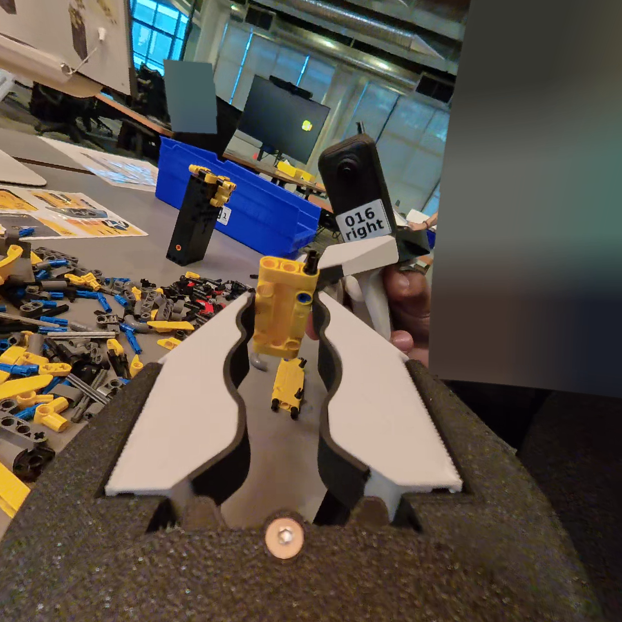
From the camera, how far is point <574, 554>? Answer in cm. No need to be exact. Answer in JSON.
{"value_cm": 16}
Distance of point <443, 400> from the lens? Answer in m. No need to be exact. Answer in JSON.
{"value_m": 0.08}
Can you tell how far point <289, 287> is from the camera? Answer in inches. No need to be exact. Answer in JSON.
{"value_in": 5}
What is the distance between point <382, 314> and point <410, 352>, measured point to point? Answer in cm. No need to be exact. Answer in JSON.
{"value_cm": 8}
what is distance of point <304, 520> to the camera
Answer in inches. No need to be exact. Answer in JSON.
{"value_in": 7}
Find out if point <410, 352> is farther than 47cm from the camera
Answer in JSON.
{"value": false}
